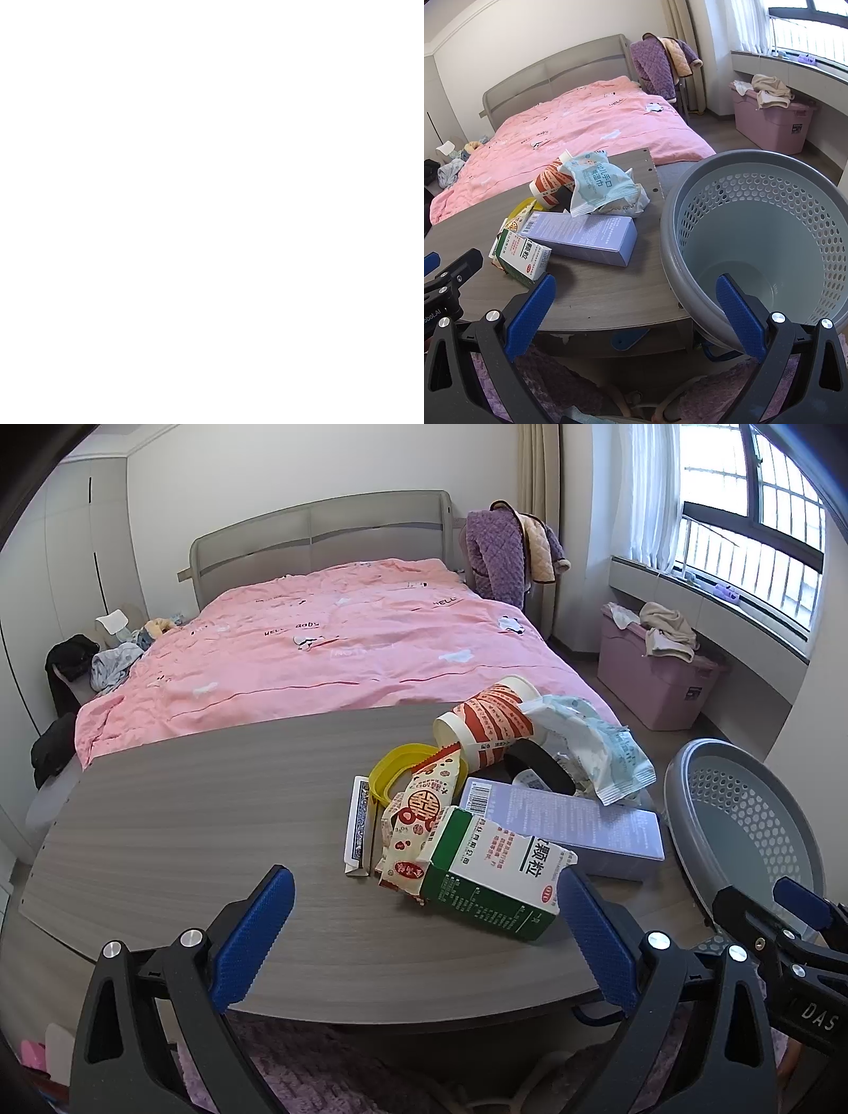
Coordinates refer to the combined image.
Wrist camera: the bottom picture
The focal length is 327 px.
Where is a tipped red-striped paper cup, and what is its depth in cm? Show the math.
Position in the image: (488, 727)
Edge pixels: (474, 695), (505, 749)
Size in pixels = sqrt((505 - 474)^2 + (749 - 695)^2) = 62 px
Physical size: about 5.1 cm
Distance = focal length * physical size / size in pixels = 327 * 5.1 / 62 = 26.9 cm
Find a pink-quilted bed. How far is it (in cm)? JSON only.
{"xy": [329, 647], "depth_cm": 73.5}
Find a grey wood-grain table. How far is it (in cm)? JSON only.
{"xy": [186, 827], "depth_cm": 24.5}
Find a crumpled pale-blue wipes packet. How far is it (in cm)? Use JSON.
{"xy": [588, 748], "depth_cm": 21.1}
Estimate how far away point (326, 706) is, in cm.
53.8
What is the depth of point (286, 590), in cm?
154.1
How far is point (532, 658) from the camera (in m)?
0.671
